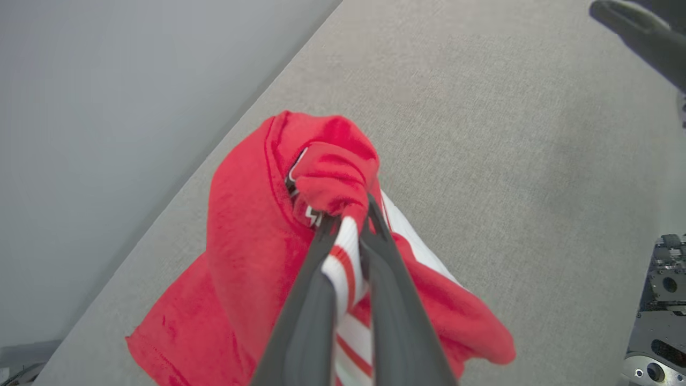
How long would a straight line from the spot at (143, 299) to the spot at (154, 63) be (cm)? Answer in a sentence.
The real-world distance between the spot at (143, 299) and the spot at (154, 63) is approximately 34.8 cm.
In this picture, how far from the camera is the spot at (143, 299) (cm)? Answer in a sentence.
The distance from the camera to the spot at (143, 299) is 28.1 cm.
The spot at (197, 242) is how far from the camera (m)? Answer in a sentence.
Measured from the camera, the spot at (197, 242) is 0.297 m away.
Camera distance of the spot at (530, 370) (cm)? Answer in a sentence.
The camera is separated from the spot at (530, 370) by 22.6 cm.
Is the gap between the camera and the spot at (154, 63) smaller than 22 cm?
no
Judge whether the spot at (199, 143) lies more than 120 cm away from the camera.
no
